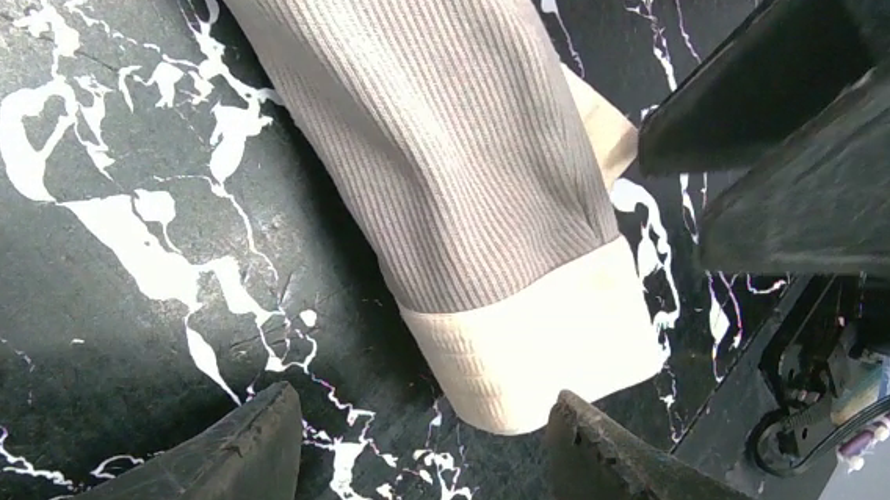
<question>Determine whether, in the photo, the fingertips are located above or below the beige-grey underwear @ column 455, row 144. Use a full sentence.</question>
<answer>The fingertips appear below the beige-grey underwear @ column 455, row 144 in the photo.</answer>
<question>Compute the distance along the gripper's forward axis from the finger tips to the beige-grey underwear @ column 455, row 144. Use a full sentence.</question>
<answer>In the gripper's forward direction, the gap from the tips to the beige-grey underwear @ column 455, row 144 measures 3.6 centimeters.</answer>
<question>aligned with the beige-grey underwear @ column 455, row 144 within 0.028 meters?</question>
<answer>Nope.</answer>
